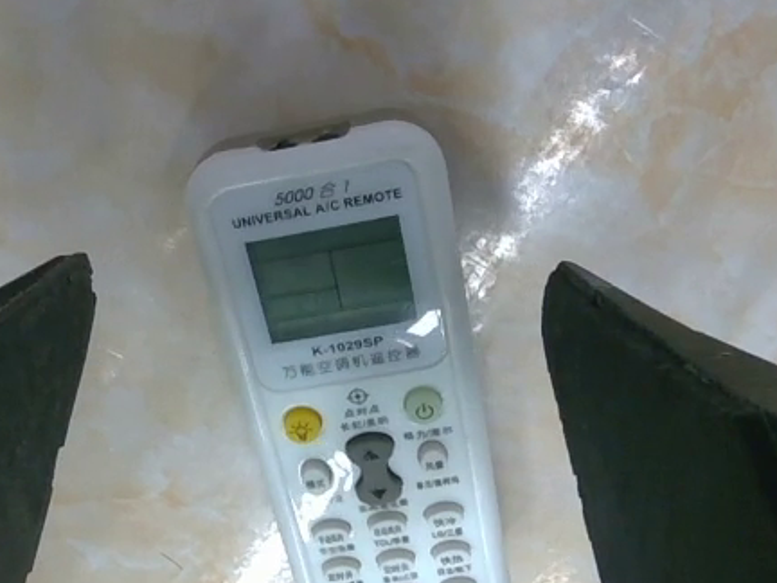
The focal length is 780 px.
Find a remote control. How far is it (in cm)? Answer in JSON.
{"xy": [321, 204], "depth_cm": 14.2}
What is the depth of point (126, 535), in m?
0.201
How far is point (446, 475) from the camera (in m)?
0.165
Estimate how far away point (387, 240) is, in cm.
14.4
